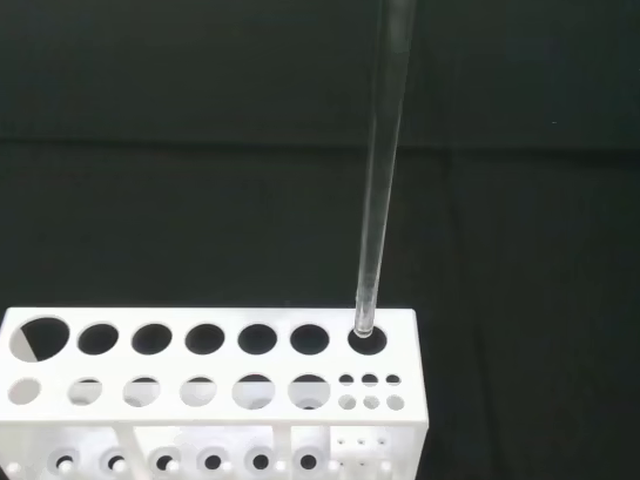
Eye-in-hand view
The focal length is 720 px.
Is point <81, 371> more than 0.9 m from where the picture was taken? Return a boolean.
False
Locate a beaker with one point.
Not in this picture
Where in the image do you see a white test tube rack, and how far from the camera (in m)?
<214, 397>, 0.381 m
